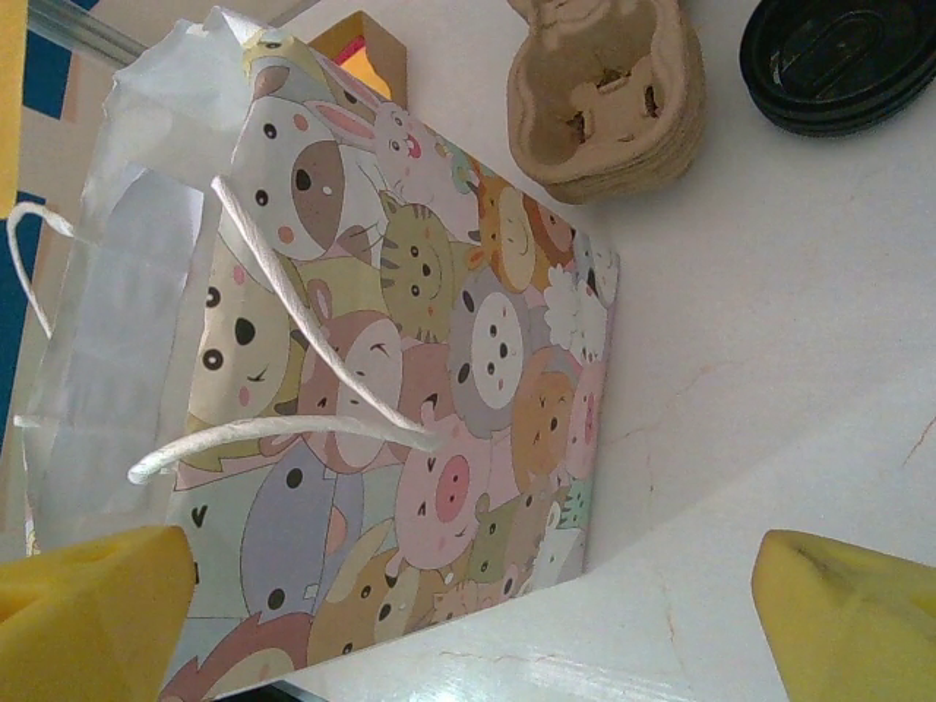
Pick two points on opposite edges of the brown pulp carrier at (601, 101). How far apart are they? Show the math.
Actual size ≈ 11.1 cm
Edges: (506, 101), (704, 101)
Size in pixels = 704 - 506 = 198 px
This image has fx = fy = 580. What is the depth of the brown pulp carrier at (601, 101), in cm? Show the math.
Depth = focal length × actual size / size in pixels = 580 × 11.1 / 198 = 32.5 cm
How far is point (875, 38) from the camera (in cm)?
28.1
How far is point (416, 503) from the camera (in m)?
0.20
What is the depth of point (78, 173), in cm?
75.3
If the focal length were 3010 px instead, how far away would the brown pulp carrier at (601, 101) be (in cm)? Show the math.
Depth = focal length × actual size / size in pixels = 3010 × 11.1 / 198 = 168.7 cm
